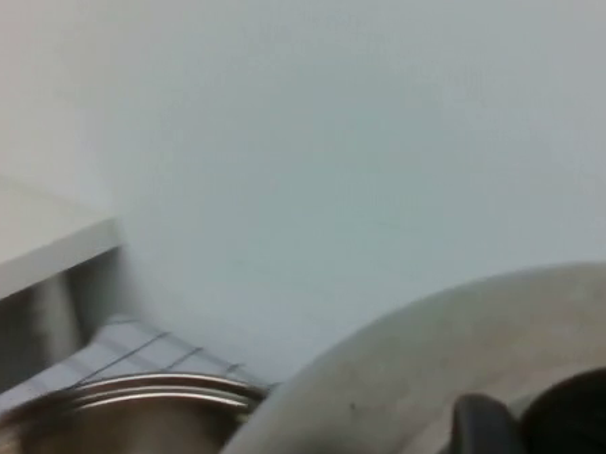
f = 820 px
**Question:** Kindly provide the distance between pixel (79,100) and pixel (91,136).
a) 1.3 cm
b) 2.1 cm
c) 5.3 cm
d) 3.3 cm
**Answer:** d

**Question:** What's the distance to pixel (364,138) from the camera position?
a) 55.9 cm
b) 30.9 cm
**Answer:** a

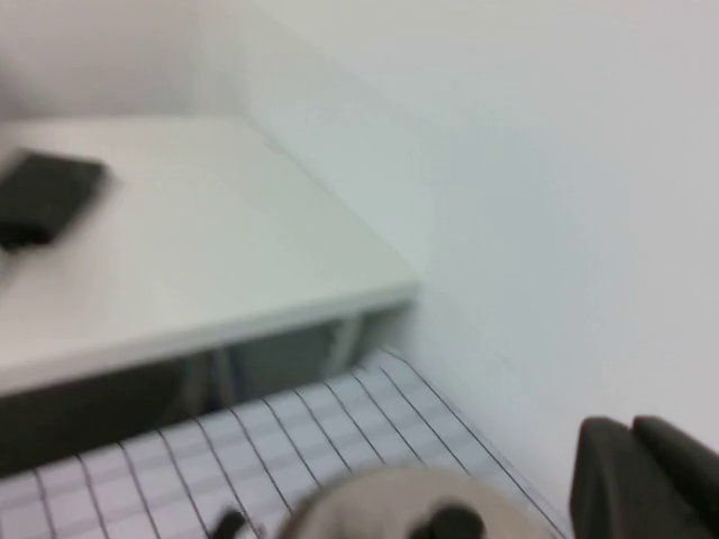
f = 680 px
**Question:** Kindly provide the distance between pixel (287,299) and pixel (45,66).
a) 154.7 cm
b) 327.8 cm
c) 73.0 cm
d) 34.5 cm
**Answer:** c

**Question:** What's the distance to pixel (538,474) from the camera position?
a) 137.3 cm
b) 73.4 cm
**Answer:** b

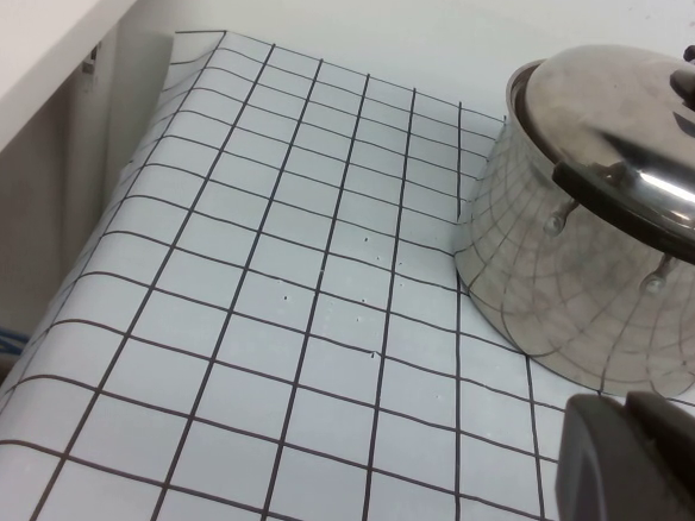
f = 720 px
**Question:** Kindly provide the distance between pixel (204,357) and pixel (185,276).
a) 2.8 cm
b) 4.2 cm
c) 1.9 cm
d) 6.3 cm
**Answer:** d

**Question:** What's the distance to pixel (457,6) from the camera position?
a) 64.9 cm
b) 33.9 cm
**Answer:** a

